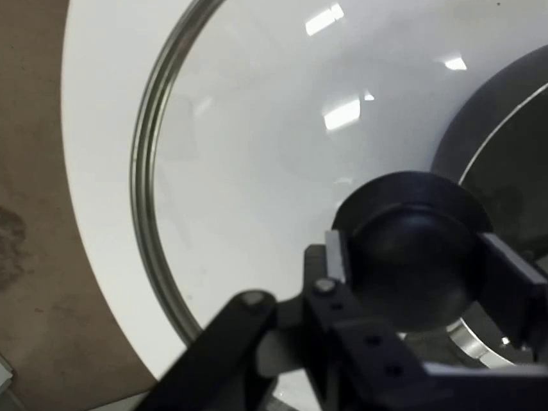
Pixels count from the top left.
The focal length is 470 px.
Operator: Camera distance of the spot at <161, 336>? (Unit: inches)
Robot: 20.1
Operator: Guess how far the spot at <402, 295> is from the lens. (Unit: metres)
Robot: 0.151
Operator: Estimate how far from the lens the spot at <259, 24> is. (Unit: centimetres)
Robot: 36.8
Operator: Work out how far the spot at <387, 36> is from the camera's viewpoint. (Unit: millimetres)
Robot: 355
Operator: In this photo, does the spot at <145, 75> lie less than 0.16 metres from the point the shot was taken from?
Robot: no
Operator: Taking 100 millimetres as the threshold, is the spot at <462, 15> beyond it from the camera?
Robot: yes
